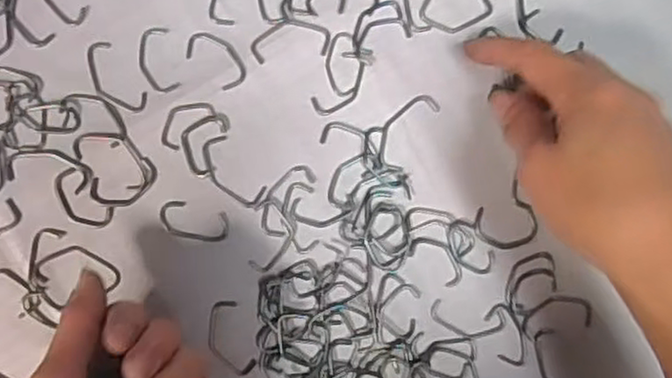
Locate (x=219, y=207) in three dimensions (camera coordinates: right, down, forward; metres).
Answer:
(-0.061, 0.010, 0.341)

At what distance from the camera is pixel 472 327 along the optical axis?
14.48 inches

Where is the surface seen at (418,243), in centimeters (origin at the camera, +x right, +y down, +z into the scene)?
(4.2, 2.9, 36.2)

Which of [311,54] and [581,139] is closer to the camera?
[581,139]

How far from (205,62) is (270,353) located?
153 mm

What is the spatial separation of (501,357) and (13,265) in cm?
25.6

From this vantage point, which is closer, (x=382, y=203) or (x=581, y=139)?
(x=581, y=139)

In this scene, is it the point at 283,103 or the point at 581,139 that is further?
the point at 283,103

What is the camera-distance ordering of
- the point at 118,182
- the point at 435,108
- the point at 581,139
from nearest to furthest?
the point at 581,139 → the point at 118,182 → the point at 435,108

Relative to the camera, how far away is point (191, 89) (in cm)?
34.0

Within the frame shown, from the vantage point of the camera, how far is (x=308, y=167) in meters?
0.351

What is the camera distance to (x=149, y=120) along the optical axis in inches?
13.18

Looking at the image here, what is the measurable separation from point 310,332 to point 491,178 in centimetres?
12.6

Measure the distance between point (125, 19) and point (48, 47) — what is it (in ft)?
0.135

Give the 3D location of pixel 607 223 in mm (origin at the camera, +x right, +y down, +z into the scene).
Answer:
(103, 13, 275)

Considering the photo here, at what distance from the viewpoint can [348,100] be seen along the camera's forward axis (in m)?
0.355

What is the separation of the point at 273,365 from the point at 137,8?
196 millimetres

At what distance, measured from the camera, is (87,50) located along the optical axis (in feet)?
1.081

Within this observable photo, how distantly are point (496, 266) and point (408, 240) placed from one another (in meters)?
0.050

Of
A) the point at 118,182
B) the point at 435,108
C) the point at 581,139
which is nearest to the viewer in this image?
the point at 581,139

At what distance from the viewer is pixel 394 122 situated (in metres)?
0.361

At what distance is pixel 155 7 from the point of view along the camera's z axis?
33.7 cm

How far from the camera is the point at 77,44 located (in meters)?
0.328
